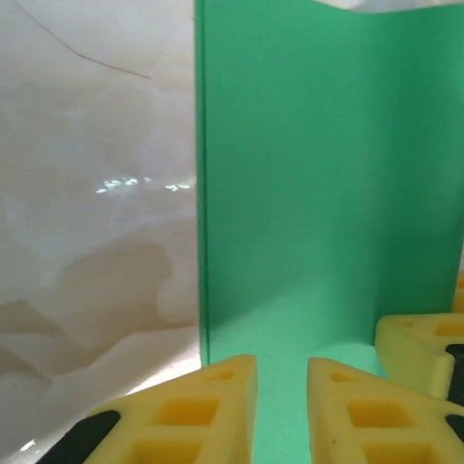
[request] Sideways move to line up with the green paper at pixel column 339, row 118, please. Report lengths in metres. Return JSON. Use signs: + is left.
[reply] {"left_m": -0.017}
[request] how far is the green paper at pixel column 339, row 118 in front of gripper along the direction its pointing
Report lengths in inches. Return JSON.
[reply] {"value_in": 2.0}
